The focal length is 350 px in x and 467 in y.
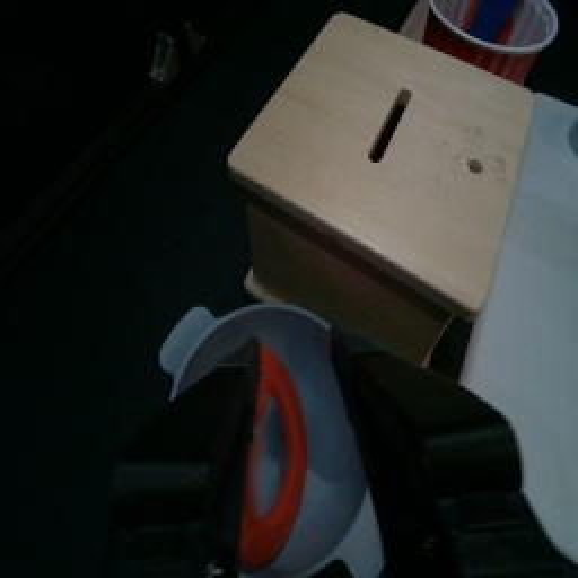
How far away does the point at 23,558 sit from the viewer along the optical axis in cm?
26.6

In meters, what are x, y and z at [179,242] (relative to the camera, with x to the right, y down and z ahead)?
(-0.121, -0.039, 0.389)

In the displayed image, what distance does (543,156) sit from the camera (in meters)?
0.34

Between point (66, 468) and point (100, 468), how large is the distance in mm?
29

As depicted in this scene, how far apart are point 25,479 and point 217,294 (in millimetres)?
199

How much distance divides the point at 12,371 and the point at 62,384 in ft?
0.17

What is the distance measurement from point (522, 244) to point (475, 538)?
0.950 ft

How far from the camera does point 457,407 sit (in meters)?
0.08

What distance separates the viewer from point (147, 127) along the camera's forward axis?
462mm

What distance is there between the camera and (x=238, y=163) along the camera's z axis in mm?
234

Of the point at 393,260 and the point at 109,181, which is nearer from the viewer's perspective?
the point at 393,260

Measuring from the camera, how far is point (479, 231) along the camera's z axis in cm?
21.2

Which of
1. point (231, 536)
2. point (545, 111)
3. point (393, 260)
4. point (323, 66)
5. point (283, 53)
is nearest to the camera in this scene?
point (231, 536)

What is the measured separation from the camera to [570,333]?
10.46 inches

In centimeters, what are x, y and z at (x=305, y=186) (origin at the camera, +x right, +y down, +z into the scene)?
(1.1, -5.0, 22.6)

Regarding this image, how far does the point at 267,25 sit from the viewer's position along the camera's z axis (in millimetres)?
560

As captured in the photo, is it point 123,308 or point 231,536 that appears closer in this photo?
point 231,536

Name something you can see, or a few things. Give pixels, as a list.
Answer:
- bowl (195, 344)
- dough ring (276, 463)
